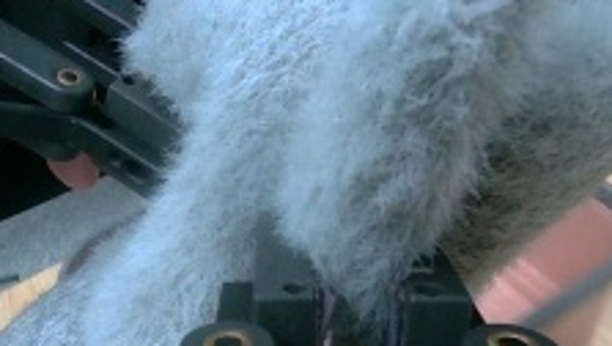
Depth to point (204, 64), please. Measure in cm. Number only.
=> 12.1
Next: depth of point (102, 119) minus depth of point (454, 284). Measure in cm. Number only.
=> 5.8
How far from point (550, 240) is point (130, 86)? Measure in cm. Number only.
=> 29.5
